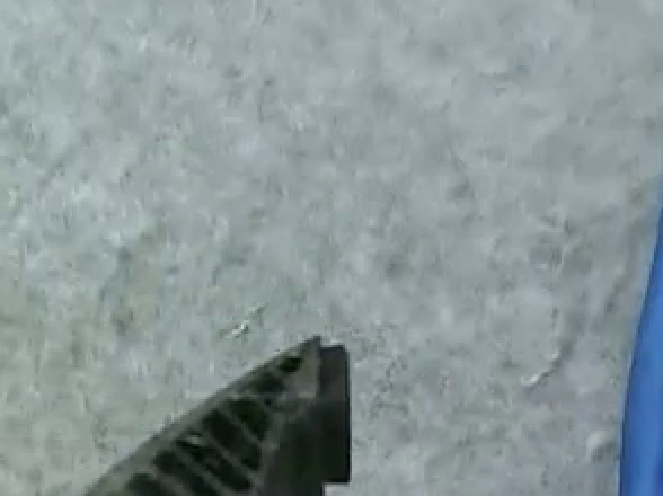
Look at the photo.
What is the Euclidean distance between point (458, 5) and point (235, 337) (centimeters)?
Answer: ~11.9 cm
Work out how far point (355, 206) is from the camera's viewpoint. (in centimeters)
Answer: ~29.5 cm
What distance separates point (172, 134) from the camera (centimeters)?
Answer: ~29.8 cm
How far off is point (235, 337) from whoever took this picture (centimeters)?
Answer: ~28.8 cm
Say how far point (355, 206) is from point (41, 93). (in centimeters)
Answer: ~9.5 cm
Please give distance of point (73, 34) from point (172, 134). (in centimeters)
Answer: ~4.1 cm
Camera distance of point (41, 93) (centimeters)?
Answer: ~30.0 cm
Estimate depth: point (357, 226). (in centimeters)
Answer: ~29.4 cm
